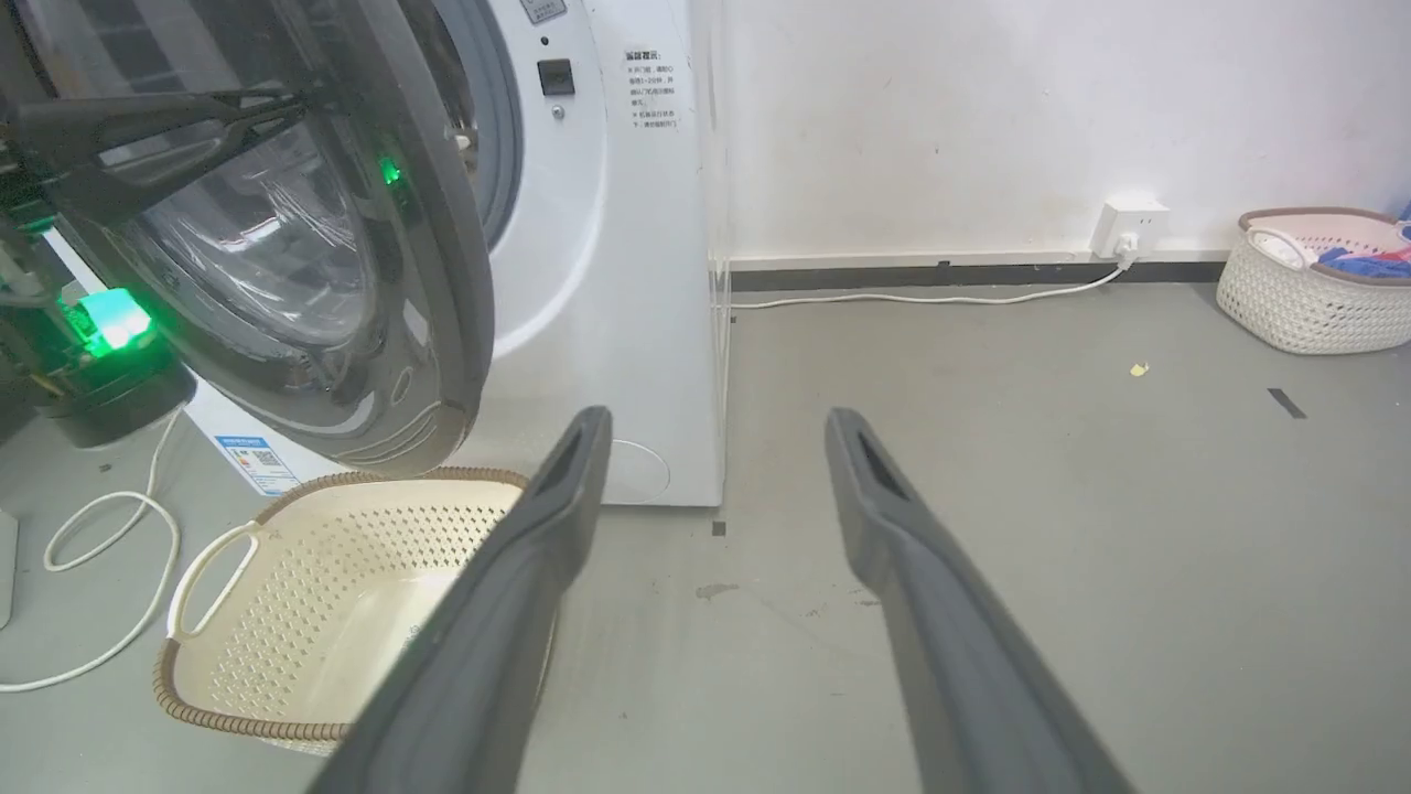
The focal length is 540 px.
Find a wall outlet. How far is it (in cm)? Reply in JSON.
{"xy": [1133, 213], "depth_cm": 88.2}
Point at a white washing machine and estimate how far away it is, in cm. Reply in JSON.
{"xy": [497, 147], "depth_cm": 39.9}
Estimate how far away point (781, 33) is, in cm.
78.1
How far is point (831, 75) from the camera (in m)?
0.811
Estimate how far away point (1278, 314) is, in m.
0.802
